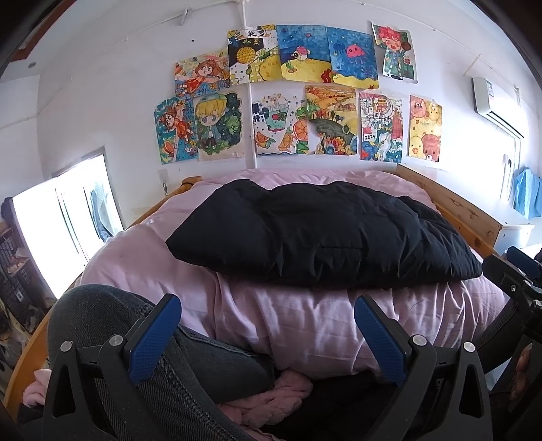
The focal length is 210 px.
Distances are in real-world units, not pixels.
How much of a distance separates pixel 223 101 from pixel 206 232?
90.8 cm

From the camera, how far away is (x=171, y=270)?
31.2 cm

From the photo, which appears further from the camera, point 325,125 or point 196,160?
point 196,160

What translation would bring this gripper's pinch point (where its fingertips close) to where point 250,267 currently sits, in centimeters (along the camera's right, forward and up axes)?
(-1.9, 11.6, -0.2)

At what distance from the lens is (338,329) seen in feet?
0.854

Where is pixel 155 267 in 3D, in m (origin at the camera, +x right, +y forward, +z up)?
(-0.183, 0.311, -0.052)

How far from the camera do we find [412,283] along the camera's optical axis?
25.8 cm

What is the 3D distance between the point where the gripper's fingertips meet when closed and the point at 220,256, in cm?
12.6

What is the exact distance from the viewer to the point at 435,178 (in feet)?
2.980

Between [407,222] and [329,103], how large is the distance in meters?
0.839

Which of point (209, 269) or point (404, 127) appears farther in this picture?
point (404, 127)

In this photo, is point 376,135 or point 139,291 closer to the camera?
point 139,291

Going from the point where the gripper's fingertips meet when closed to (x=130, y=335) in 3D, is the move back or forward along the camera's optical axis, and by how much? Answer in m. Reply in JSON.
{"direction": "back", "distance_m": 0.062}

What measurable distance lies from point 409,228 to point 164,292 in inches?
15.08

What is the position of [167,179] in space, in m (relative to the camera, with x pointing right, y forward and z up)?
(-0.583, 1.112, 0.336)

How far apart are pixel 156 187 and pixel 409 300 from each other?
1326 mm

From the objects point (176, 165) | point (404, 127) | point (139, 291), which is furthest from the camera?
point (176, 165)

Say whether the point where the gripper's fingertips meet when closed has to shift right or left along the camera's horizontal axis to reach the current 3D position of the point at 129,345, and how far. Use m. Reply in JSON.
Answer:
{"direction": "left", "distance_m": 0.055}

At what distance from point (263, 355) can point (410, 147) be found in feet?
3.898

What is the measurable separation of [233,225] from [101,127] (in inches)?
56.52

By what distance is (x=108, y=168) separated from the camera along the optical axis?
109.1cm

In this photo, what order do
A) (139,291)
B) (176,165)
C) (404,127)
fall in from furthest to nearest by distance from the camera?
(176,165) → (404,127) → (139,291)

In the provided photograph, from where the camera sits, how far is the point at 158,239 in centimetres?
35.5

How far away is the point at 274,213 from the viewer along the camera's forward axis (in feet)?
1.027

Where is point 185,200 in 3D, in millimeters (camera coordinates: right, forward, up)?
(-260, 634, 115)

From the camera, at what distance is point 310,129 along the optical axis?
2.991 feet

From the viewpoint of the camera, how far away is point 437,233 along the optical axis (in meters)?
0.272
